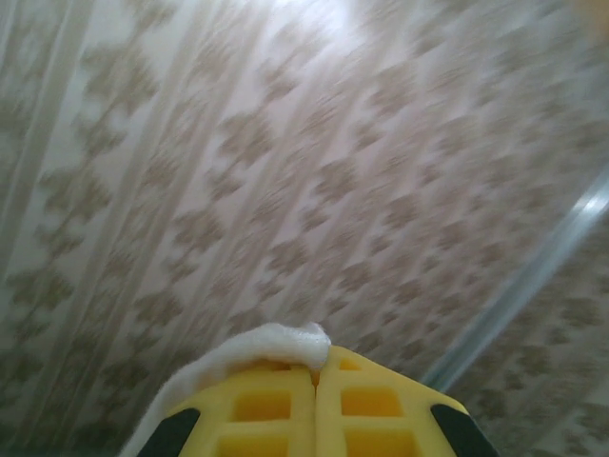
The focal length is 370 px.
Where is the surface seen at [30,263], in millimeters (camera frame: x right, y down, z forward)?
(-315, 39, 418)

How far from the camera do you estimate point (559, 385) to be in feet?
2.370

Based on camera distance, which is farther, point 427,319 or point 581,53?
point 427,319

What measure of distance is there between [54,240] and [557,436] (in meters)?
0.901

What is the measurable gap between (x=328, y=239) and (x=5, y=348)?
444 millimetres

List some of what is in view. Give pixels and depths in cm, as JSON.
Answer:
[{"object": "patterned wall", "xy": [286, 143], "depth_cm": 46.0}]

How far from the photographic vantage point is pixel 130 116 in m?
0.379

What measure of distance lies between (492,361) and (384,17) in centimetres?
76.2

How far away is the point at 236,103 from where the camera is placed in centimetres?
41.2

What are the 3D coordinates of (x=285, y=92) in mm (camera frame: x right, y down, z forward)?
(-25, -157, 427)

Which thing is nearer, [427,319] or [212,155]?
[212,155]

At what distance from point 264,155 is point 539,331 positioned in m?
0.706

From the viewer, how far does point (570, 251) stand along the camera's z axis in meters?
0.779

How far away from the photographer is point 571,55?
56.5 centimetres

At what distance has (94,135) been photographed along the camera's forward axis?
37.6cm

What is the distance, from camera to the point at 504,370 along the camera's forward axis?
81.1 centimetres

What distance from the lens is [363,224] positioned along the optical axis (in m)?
0.576
